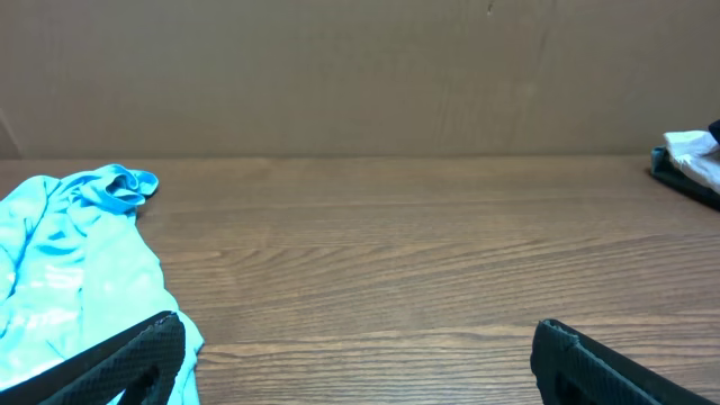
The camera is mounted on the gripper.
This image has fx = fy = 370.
In which lateral direction, left or right, does the blue cloth at (81, 273) sit relative to the gripper?
left
Would moving the gripper 100 mm in its pointing direction leave it still before the blue cloth at (81, 273)? (yes/no)
Yes.
